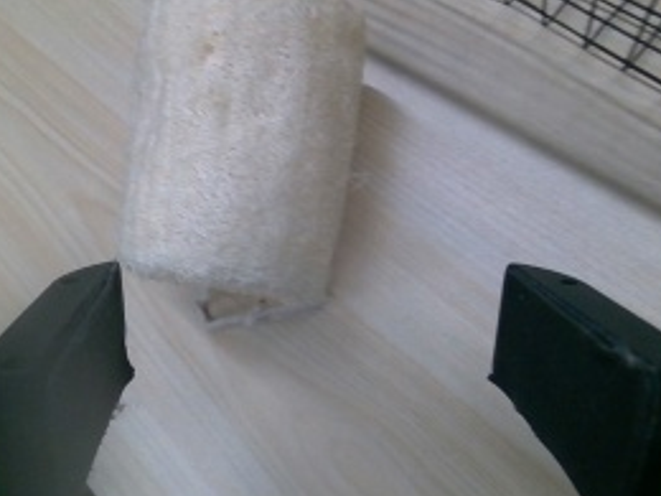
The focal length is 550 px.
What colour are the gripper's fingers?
Black or dark grey
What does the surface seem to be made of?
It seems to be made of pale wood or a wood-look laminate.
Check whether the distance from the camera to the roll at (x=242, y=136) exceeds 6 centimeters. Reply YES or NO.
YES
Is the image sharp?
No, the image is rather blurry and grainy.
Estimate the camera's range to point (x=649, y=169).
15.8 centimeters
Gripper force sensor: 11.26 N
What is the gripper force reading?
The gripper force reading is 11.26 N.
